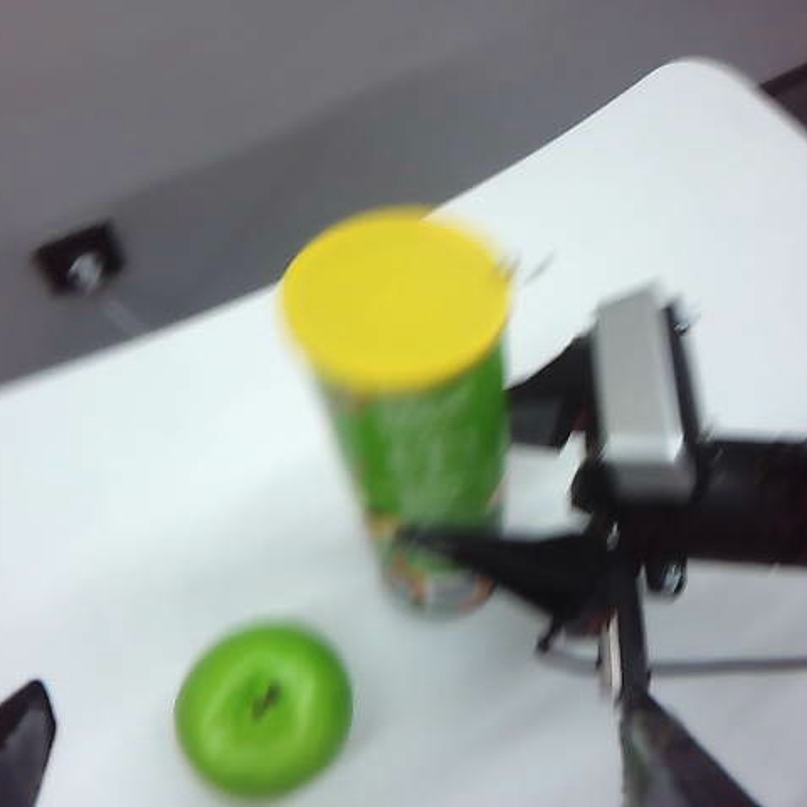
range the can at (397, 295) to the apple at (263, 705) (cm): 20.3
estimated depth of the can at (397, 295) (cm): 22.5
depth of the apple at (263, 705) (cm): 33.2
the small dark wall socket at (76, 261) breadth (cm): 8.9
